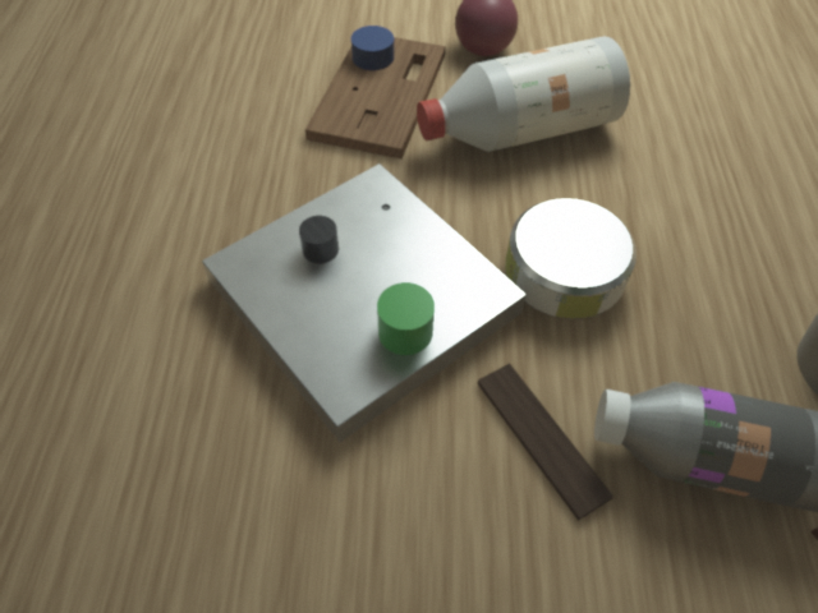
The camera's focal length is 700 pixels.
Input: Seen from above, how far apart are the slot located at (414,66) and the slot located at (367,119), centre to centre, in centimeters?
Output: 8.1
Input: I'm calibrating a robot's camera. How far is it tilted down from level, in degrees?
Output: 55
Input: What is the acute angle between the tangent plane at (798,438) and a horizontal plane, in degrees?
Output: 9
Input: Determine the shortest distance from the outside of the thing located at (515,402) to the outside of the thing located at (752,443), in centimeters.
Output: 1.3
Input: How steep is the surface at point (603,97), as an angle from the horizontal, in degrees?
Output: 70
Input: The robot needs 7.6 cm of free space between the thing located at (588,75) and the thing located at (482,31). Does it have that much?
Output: no
